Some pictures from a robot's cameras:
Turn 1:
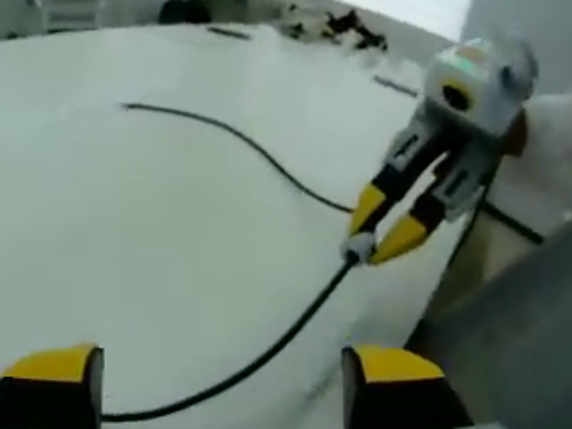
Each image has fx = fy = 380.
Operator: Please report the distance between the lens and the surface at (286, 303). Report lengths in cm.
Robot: 35.9
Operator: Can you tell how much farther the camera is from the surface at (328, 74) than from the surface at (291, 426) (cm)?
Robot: 89.6
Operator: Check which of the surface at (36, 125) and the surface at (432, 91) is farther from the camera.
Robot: surface at (36, 125)
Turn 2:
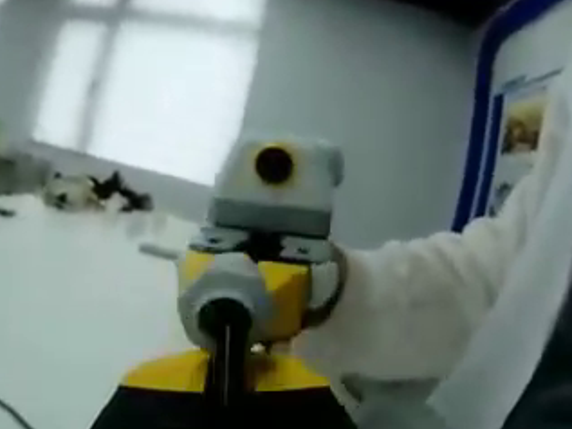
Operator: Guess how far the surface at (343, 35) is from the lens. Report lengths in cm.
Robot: 243.9
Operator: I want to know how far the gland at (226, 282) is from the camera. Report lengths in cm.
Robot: 10.7
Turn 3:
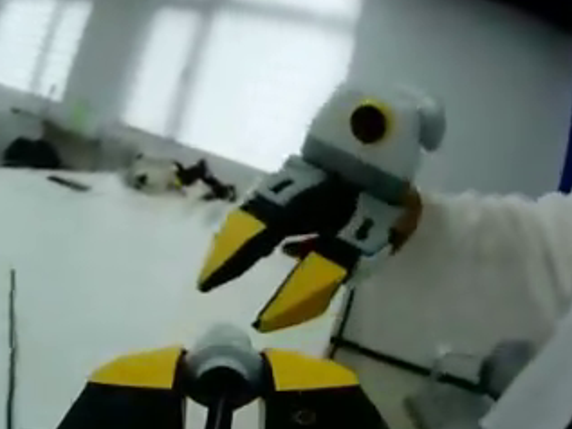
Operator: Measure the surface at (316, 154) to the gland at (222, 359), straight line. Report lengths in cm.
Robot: 17.4
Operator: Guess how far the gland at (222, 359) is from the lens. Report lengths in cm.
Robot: 9.9
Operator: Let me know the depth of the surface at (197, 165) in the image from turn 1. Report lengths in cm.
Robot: 51.6
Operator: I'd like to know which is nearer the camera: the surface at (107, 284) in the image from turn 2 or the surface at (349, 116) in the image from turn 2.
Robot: surface at (107, 284) in the image from turn 2
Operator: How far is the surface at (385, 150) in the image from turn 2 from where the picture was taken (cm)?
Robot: 253.6
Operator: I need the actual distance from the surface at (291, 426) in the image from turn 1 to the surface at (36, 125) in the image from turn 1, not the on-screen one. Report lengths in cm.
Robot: 54.3
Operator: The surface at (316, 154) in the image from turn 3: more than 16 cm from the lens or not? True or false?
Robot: True.
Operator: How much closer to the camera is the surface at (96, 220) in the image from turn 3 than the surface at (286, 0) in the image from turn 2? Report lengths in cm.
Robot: 139.5
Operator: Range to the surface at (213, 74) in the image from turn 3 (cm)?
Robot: 253.0
